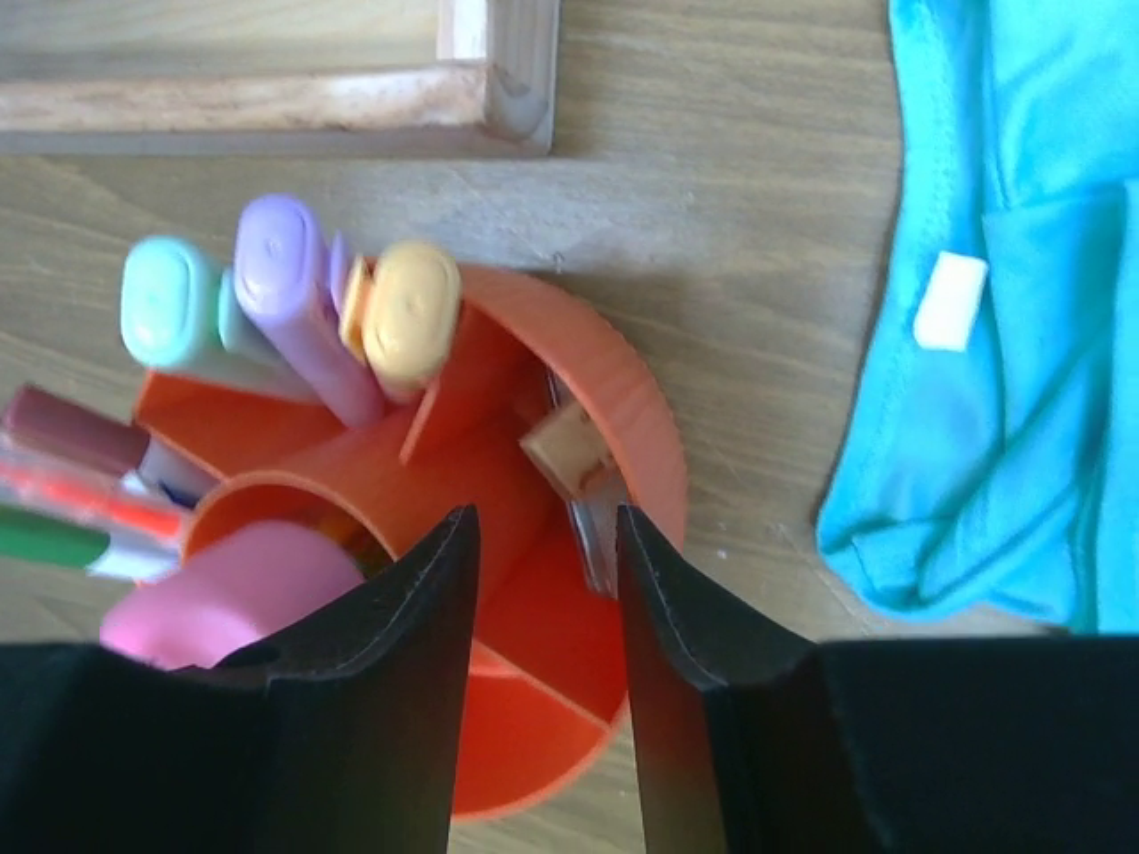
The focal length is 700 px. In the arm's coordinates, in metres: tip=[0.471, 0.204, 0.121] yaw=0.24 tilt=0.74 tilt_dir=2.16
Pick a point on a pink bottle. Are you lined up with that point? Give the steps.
Pink bottle: at (271, 573)
Spot straight below the gripper: (594, 478)
Error right in the picture ≈ -0.040 m
Error up in the picture ≈ -0.002 m
Picture right, in the arm's axes = (cos(yaw), sin(yaw)) = (cos(0.24), sin(0.24)) = (0.971, 0.238)
Picture up, in the arm's axes = (-sin(yaw), cos(yaw)) = (-0.238, 0.971)
Move = error right × picture right + error up × picture up = -0.040 × (0.971, 0.238) + (-0.002) × (-0.238, 0.971) = (-0.038, -0.011) m
New position = tip + move = (0.471, 0.204) + (-0.038, -0.011) = (0.433, 0.193) m
Distance to move = √((-0.038)² + (-0.011)²) = 0.040 m
Lined up (within 0.02 m)? 0.040 ≥ 0.02, so no
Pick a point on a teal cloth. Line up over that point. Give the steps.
Teal cloth: at (986, 484)
Spot straight below the gripper: (594, 478)
Error right in the picture ≈ 0.105 m
Error up in the picture ≈ -0.007 m
Picture right, in the arm's axes = (cos(yaw), sin(yaw)) = (cos(0.24), sin(0.24)) = (0.971, 0.238)
Picture up, in the arm's axes = (-sin(yaw), cos(yaw)) = (-0.238, 0.971)
Move = error right × picture right + error up × picture up = 0.105 × (0.971, 0.238) + (-0.007) × (-0.238, 0.971) = (0.104, 0.018) m
New position = tip + move = (0.471, 0.204) + (0.104, 0.018) = (0.575, 0.222) m
Distance to move = √(0.104² + 0.018²) = 0.106 m
Lined up already (within 0.02 m)? 0.106 ≥ 0.02, so no
